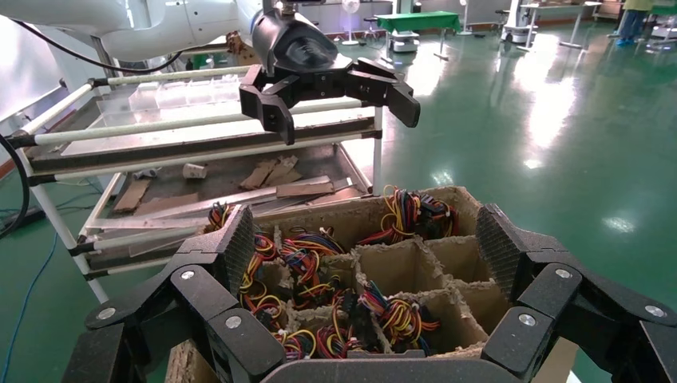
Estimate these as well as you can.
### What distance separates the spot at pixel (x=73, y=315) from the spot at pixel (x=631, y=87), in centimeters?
588.0cm

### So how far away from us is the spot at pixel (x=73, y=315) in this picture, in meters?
1.602m

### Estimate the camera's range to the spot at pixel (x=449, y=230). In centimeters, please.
54.3cm

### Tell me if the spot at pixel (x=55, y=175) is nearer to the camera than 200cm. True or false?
true

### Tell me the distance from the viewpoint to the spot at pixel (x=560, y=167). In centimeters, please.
272.5cm

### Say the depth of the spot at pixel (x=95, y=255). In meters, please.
1.231m

